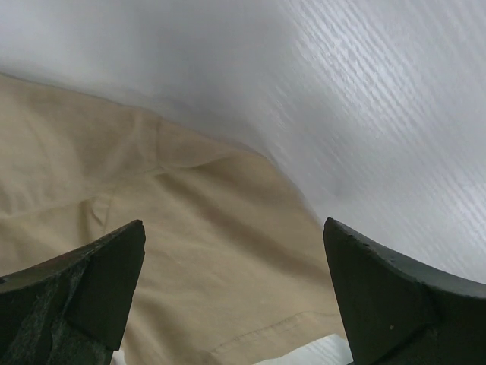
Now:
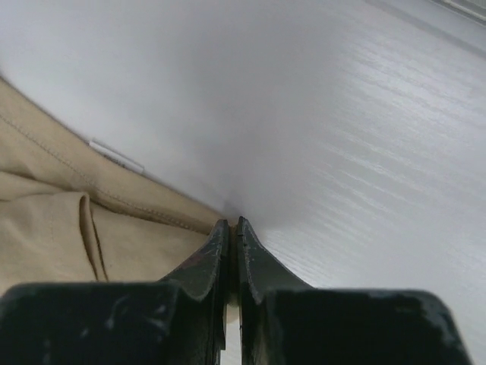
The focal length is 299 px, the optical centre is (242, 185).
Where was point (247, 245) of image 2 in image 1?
on the gripper
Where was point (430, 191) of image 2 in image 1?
out of view
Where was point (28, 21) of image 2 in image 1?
out of view
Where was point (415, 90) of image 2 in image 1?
out of view
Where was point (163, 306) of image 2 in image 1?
on the gripper
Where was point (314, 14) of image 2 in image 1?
out of view
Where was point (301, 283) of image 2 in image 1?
on the gripper
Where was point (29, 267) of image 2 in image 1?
out of view
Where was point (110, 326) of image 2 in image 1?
on the gripper
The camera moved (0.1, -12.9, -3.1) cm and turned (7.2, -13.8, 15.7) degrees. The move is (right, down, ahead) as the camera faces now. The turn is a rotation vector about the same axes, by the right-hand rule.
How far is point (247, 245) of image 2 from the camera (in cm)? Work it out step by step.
Match in image 1: it moves with the camera, so can't triangulate
Depth ≈ 10.5 cm
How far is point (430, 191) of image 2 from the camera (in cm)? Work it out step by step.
Match in image 1: out of view, so can't triangulate
Depth ≈ 12.7 cm
